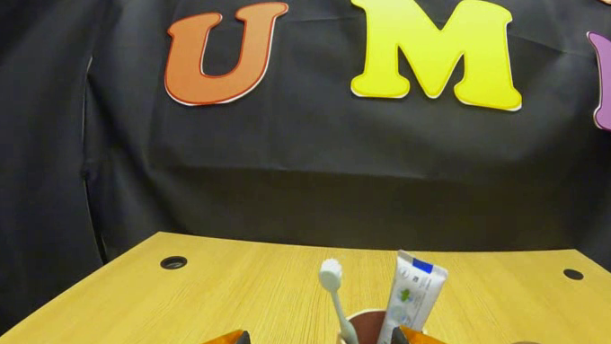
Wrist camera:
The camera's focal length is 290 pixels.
At what distance from the camera does point (373, 206) appear? Roughly is fine. Answer in a sentence.
Point (373, 206) sits 0.56 m from the camera.
please estimate depth for point (236, 264)
Roughly is fine. Answer in a sentence.
Point (236, 264) is at a depth of 0.50 m.
Tell me: point (182, 140) or point (489, 101), which is nearer the camera? Answer in a sentence.
From the camera's viewpoint, the closer of point (182, 140) and point (489, 101) is point (489, 101).
